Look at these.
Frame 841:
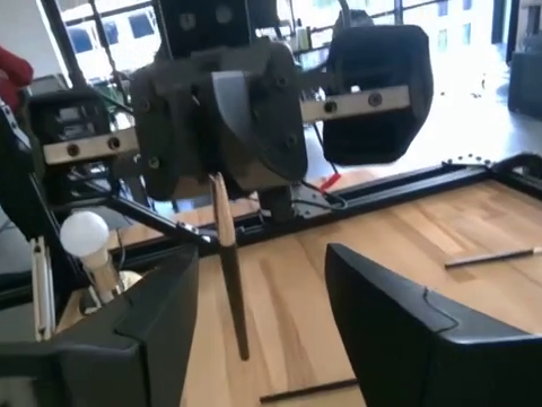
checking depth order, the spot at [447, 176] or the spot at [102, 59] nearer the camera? spot at [447, 176]
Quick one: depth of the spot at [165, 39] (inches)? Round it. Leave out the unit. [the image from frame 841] 7
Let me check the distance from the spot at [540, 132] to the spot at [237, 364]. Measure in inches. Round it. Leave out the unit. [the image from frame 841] 125
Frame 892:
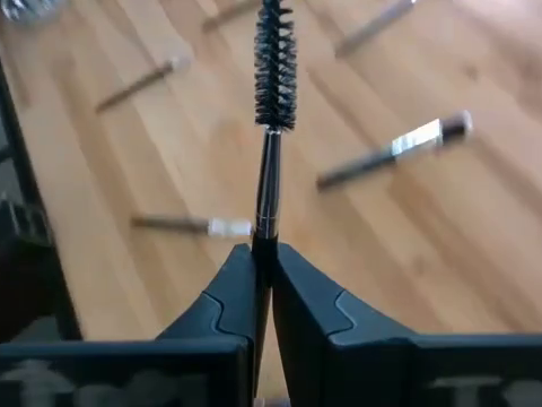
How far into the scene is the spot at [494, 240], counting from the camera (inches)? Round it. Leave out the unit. 12
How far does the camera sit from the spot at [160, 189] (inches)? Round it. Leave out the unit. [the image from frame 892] 15
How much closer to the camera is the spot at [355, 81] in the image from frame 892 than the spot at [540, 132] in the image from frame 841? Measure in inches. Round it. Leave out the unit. 95
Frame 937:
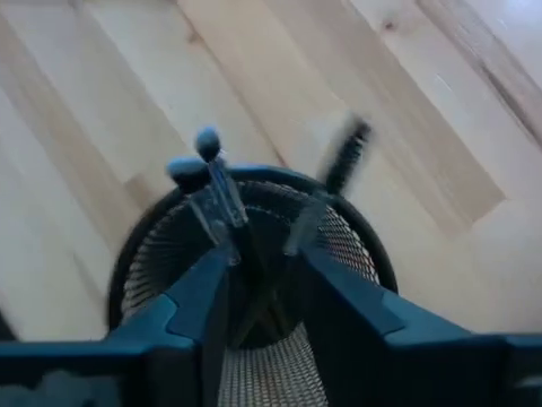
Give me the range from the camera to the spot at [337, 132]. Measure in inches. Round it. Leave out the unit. 9
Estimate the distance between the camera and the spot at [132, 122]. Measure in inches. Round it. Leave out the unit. 8
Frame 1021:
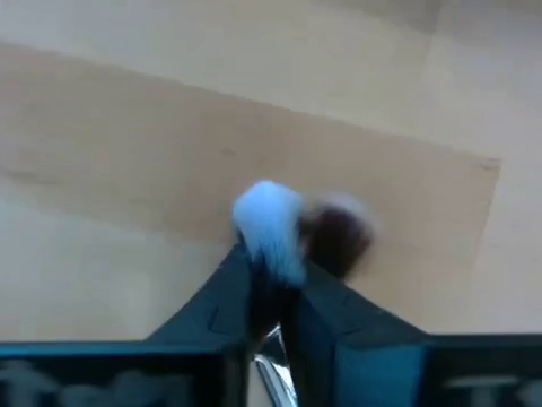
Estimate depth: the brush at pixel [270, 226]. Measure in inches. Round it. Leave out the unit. 4
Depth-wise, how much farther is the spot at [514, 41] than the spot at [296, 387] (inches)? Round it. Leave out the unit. 1
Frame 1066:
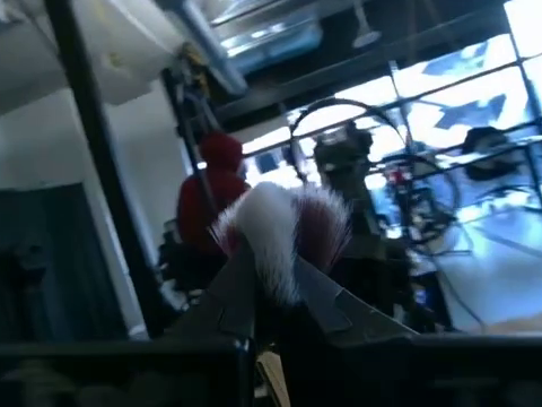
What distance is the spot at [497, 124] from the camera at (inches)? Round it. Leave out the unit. 164
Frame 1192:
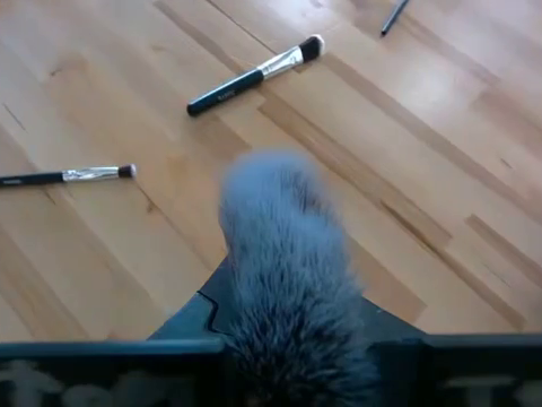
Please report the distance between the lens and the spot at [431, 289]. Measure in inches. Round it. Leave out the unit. 11
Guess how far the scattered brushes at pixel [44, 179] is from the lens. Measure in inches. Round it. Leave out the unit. 10
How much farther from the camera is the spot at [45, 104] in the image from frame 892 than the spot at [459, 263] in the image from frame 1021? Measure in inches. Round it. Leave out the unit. 12
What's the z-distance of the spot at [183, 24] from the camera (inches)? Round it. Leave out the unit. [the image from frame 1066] 117
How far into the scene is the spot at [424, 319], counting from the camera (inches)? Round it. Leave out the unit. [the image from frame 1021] 5
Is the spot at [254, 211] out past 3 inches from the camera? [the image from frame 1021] yes
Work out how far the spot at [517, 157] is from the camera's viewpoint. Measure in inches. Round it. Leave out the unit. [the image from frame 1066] 161
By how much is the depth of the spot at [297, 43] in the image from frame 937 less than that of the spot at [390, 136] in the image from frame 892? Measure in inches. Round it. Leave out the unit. 5
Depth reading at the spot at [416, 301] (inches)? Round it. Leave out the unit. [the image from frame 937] 9
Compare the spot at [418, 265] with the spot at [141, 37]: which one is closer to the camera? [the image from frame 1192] spot at [418, 265]
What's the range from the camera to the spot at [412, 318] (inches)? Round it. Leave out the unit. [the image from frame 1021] 5
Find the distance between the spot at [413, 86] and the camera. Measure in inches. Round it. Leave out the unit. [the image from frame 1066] 167
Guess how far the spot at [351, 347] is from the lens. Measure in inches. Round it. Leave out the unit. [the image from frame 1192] 2
